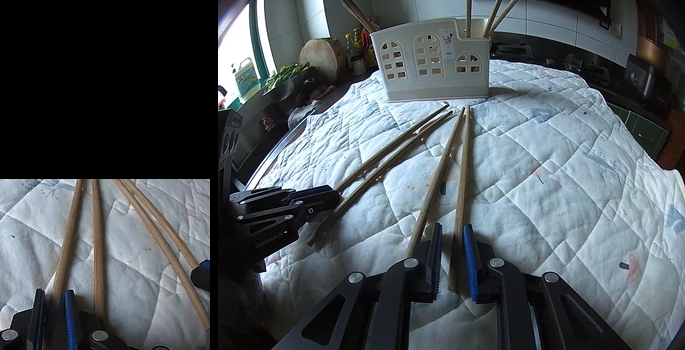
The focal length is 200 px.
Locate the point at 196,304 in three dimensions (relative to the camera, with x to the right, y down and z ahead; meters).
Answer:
(0.079, 0.035, 0.158)

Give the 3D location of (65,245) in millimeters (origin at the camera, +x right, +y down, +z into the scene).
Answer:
(-29, -14, 148)

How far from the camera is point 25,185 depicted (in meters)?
0.176

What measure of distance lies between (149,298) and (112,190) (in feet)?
0.422

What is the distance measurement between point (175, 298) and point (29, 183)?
17.4 centimetres

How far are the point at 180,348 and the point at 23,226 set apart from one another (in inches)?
6.06

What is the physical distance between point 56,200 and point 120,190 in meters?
0.081

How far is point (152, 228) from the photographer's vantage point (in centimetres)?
19.3

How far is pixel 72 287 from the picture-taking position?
135mm

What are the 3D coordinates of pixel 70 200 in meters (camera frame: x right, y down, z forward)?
(-0.032, -0.060, 0.183)

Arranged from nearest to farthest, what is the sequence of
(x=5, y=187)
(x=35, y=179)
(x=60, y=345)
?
(x=60, y=345) < (x=5, y=187) < (x=35, y=179)

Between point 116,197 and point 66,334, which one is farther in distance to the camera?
point 116,197

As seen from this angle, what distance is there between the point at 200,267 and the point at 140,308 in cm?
6.9

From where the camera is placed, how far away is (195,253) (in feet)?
0.667

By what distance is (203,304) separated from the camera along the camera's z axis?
0.167 metres

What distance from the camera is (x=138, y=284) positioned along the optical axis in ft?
0.506

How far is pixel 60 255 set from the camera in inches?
5.65

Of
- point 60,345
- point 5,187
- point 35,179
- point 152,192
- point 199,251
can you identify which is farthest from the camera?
point 152,192

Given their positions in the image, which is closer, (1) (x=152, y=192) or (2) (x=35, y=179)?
(2) (x=35, y=179)

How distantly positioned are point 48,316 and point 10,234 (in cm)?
7.0

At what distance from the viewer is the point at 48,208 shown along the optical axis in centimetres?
16.8

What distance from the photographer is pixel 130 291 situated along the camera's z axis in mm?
148

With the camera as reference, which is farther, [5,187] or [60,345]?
[5,187]
